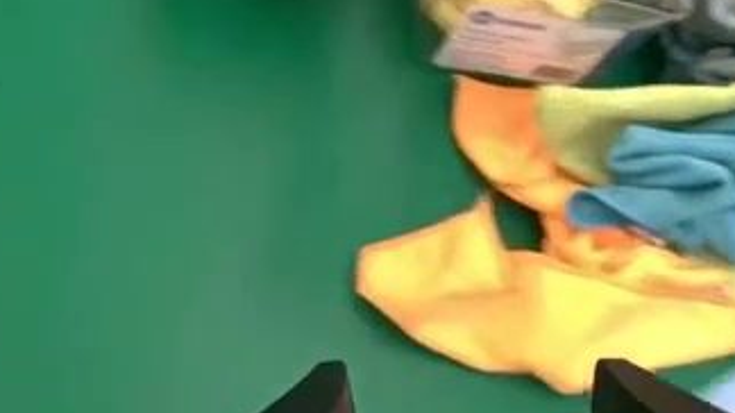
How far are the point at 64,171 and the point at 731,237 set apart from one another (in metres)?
0.395

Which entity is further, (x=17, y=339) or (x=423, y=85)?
(x=423, y=85)

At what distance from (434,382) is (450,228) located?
87mm

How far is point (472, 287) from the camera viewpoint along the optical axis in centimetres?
37.8

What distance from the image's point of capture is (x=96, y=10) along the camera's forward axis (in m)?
0.458

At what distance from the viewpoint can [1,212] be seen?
0.384 m

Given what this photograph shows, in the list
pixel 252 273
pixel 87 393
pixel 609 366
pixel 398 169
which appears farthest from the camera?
pixel 398 169

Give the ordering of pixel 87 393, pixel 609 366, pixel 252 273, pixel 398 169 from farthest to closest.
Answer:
pixel 398 169
pixel 252 273
pixel 87 393
pixel 609 366

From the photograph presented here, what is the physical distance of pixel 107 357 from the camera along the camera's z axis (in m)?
0.364

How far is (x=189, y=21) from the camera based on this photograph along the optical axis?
0.473 m

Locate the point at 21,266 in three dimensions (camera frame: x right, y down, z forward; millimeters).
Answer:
(-173, 31, 373)

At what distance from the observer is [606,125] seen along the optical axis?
442 millimetres

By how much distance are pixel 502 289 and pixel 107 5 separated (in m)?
0.291

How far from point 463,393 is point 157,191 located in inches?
8.01

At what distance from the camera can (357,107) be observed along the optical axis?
477mm

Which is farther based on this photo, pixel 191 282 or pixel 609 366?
pixel 191 282

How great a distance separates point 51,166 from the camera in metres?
0.403

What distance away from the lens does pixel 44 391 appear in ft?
1.142

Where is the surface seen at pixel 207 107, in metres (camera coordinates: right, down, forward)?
(-0.094, -0.057, 0.447)

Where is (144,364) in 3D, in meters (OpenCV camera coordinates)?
(-0.111, 0.079, 0.366)

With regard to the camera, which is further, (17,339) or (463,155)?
(463,155)

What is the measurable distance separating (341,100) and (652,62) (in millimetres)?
258

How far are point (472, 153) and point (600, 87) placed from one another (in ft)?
0.465
